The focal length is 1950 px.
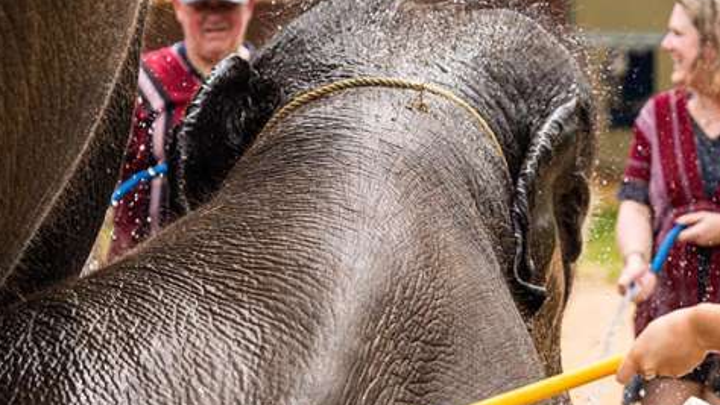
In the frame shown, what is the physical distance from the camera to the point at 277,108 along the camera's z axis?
270cm

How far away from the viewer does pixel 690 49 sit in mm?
5666

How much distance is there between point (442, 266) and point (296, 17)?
677 millimetres

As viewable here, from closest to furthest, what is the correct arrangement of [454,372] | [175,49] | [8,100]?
[8,100], [454,372], [175,49]

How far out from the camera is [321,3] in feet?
9.49

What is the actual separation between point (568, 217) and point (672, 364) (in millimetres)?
622

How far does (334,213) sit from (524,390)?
301 millimetres

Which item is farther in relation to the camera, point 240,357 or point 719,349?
point 719,349

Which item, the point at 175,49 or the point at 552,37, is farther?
the point at 175,49

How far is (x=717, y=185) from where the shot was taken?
557 cm

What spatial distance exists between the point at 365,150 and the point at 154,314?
1.60ft

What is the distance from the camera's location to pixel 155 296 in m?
2.07

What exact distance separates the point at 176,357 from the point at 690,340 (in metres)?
0.81

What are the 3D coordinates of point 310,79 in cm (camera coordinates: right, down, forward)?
(-7, -17, 268)

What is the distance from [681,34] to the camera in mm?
5717

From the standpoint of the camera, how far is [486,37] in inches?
112

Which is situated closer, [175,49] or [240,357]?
[240,357]

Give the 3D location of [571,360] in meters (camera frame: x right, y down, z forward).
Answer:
(1.18, 0.88, 10.79)

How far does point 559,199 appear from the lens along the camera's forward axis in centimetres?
304

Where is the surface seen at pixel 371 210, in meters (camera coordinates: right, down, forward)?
(0.01, 0.01, 2.30)

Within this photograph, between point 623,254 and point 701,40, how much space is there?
0.67 metres

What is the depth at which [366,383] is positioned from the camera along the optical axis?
2.10 meters

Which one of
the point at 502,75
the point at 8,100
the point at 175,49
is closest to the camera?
the point at 8,100
